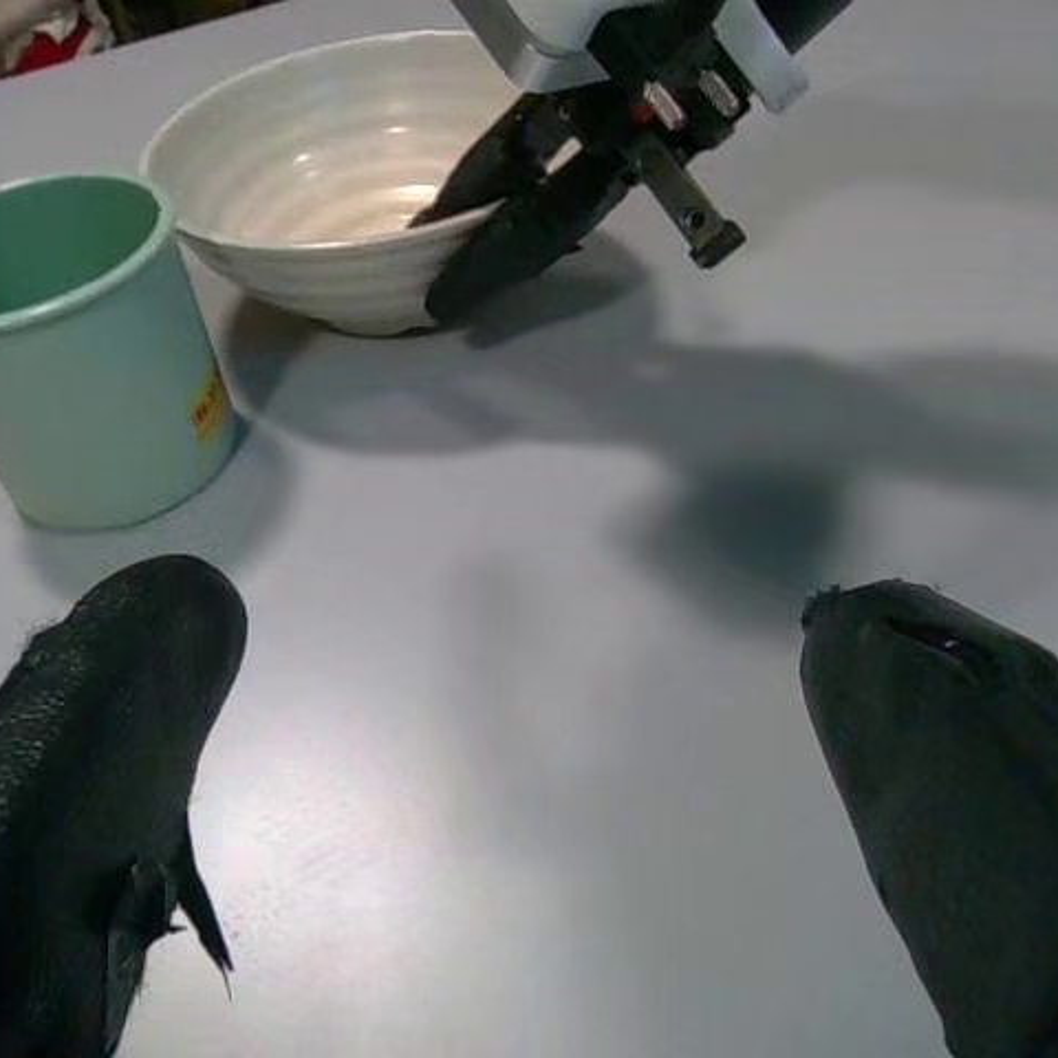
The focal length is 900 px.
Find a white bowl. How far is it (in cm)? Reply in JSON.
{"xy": [298, 166], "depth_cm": 37.1}
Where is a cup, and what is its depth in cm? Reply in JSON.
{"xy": [45, 307], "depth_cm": 22.1}
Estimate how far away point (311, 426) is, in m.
0.31
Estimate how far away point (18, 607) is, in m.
0.27
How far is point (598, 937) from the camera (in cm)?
19.1
